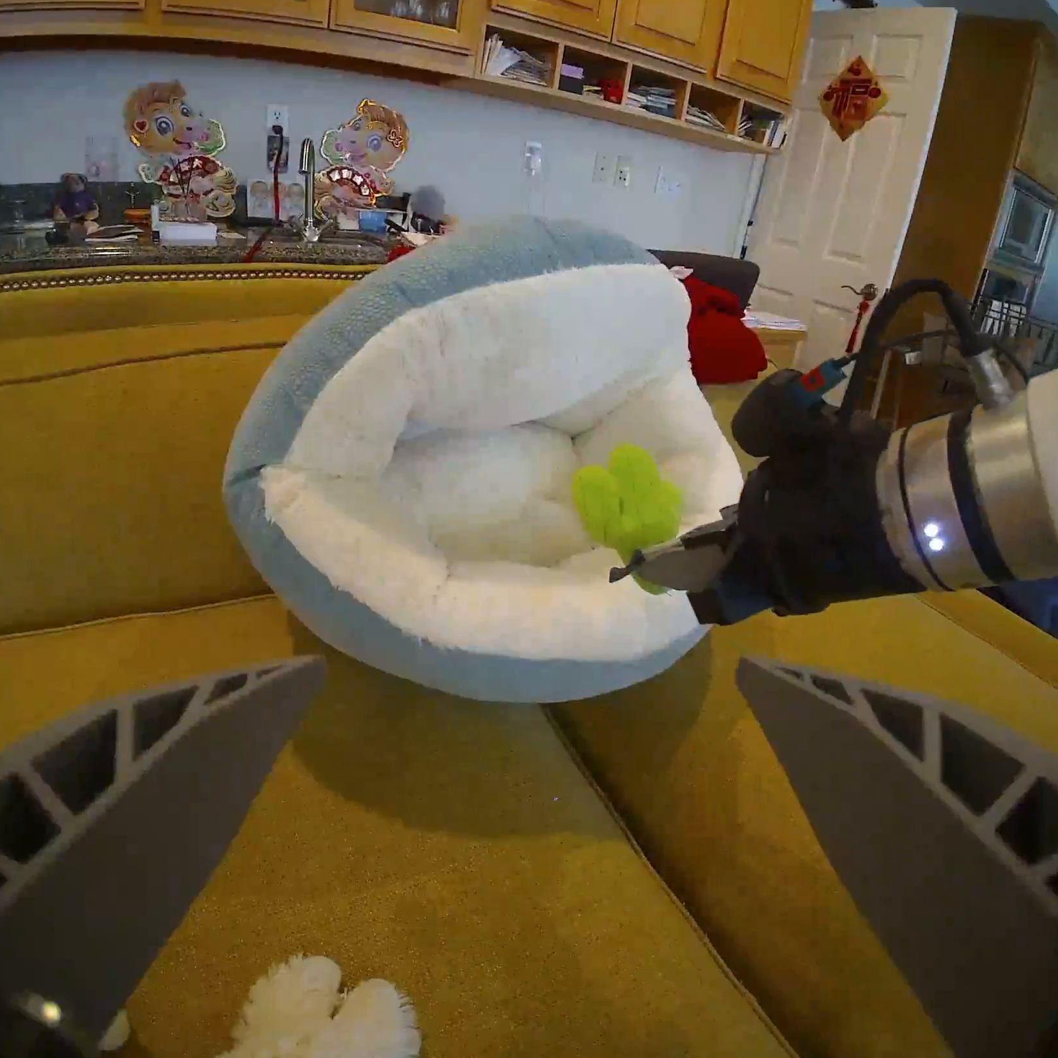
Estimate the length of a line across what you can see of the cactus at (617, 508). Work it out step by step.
True span ~ 6.4 cm
Opposite edges: (584, 528), (667, 479)
Apparent span = sqrt((667 - 584)**2 + (528 - 479)**2) = 96 px
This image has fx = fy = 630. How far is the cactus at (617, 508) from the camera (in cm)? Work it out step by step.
Distance from the camera = focal length * true span / apparent span = 630 * 6.4 / 96 = 42.0 cm
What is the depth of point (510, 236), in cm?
44.0
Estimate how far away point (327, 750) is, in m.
0.44
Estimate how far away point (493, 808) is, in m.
0.43
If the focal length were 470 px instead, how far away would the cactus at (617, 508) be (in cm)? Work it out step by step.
Distance from the camera = focal length * true span / apparent span = 470 * 6.4 / 96 = 31.3 cm
